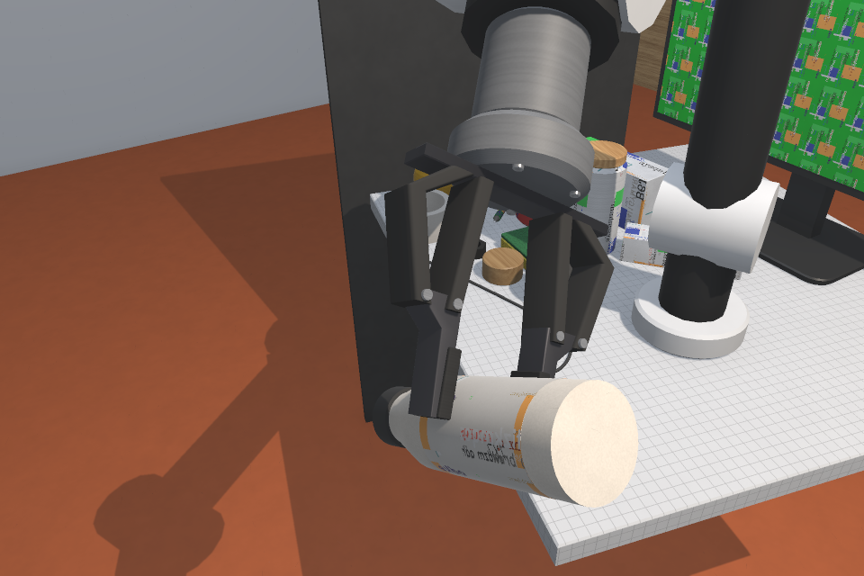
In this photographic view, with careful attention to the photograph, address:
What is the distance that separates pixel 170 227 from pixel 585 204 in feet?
7.505

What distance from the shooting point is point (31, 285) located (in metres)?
2.442

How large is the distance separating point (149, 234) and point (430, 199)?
2050mm

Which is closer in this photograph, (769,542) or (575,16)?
(575,16)

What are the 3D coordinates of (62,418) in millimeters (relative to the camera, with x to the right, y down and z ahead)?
(-1038, 368, 1872)

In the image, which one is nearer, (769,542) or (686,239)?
(686,239)

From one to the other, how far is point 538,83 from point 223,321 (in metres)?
2.087

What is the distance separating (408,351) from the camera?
5.709 feet

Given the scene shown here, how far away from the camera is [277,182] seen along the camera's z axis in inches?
123.12

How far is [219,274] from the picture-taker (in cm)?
247.3

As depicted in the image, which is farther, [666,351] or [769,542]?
[769,542]

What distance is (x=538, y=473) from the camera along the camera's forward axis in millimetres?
226

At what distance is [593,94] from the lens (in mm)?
1496

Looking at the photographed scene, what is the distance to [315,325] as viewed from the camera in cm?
220.4

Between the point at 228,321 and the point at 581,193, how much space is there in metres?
2.076

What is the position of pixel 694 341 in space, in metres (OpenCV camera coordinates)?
(0.297, 0.061, 0.755)

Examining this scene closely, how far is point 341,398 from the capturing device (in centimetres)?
191.5
